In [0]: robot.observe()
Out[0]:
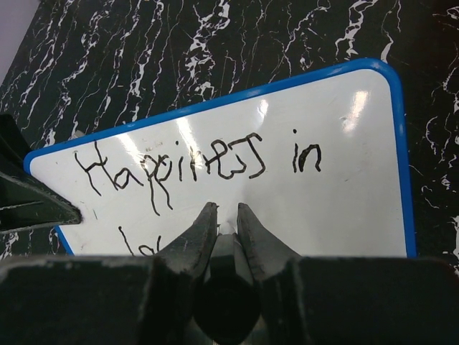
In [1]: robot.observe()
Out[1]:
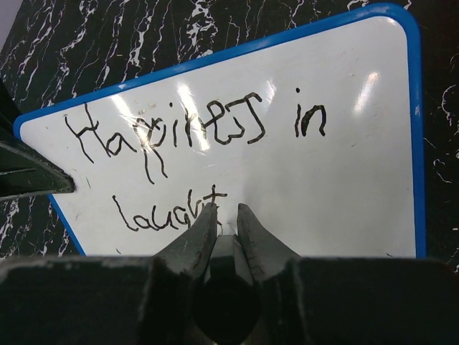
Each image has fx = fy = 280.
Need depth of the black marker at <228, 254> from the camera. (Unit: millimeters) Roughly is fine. 83mm
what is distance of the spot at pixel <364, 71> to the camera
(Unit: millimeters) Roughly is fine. 151mm
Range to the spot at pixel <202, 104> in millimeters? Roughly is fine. 184mm
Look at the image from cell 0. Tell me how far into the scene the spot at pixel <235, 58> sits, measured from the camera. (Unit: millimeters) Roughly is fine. 394mm
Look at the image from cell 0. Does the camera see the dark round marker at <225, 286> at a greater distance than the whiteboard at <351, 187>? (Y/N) N
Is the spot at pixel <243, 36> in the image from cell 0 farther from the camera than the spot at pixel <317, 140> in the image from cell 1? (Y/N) Y
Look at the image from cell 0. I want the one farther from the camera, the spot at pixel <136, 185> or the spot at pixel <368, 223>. the spot at pixel <136, 185>
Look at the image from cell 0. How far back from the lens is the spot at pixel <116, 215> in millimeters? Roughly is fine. 244mm
